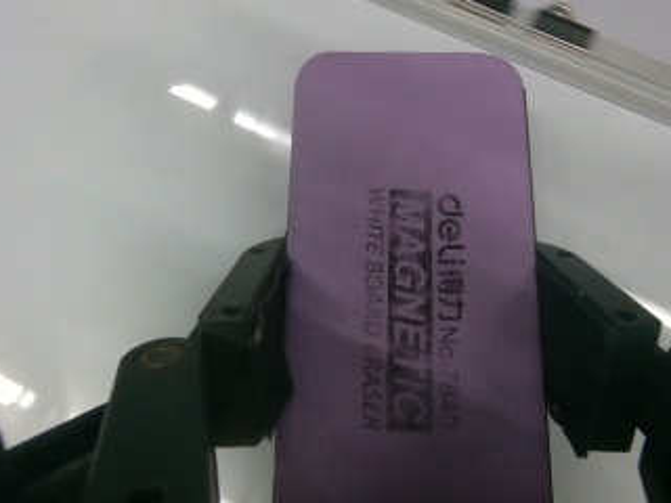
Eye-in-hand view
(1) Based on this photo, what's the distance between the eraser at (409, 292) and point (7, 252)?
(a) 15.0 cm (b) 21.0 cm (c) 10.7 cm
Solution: (c)
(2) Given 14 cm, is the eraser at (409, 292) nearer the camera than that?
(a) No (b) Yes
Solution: (b)
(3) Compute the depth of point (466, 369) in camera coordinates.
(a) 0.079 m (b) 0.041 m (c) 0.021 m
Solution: (a)
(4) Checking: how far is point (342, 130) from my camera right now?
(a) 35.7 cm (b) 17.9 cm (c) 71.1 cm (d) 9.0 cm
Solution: (d)
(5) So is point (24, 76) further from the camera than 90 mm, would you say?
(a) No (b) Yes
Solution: (b)
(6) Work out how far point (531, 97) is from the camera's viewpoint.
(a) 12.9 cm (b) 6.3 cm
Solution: (a)
